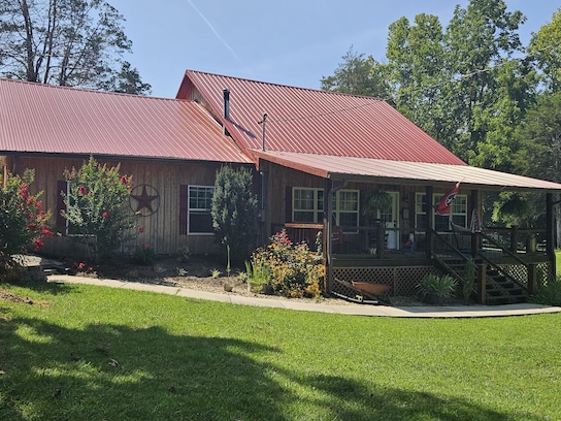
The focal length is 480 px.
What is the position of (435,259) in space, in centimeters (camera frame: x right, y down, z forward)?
(401, 127, 1258)

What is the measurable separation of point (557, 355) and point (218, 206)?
9.06 metres

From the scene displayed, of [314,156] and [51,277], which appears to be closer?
[51,277]

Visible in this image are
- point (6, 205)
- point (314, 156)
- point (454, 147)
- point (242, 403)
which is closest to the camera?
point (242, 403)

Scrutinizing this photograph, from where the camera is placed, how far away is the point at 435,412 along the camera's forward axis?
4.14m

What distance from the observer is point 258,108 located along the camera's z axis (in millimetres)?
18223

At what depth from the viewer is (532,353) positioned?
6905 mm

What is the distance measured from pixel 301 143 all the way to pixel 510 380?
39.2 ft

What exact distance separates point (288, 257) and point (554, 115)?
25747 mm

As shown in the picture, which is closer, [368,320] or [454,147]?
[368,320]

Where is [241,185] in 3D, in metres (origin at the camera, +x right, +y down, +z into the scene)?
(-1.09, -0.71, 13.53)

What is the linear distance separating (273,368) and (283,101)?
52.1 feet

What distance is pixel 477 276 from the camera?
12.4 meters

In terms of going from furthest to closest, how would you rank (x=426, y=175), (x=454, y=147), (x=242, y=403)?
(x=454, y=147) → (x=426, y=175) → (x=242, y=403)

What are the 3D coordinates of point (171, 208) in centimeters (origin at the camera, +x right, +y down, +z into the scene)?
(-322, -5, 1422)

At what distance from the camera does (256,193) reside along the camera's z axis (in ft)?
49.3

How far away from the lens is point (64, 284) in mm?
8897

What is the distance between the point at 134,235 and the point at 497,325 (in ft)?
30.5

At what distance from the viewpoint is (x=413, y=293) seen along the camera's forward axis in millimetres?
12339

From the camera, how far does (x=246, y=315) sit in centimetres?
797

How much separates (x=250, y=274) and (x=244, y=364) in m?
6.34

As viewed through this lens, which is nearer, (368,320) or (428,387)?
(428,387)

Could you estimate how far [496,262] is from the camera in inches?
536
